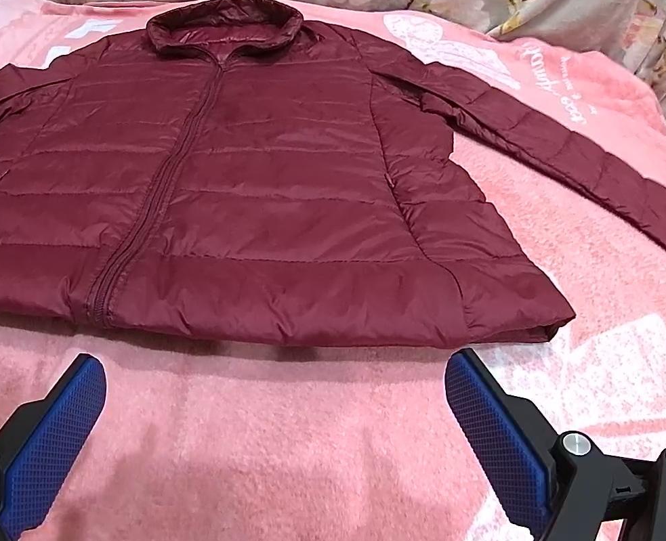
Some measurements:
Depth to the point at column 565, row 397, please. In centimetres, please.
Around 23.6 cm.
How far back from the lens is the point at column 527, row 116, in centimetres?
The point at column 527, row 116 sits about 49.1 cm away.
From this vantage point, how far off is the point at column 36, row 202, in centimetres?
I'd estimate 26.3 cm.
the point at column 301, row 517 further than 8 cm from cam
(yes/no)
Yes
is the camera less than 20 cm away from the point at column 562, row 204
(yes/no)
No
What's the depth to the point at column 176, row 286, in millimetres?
Roughly 214 mm from the viewpoint.
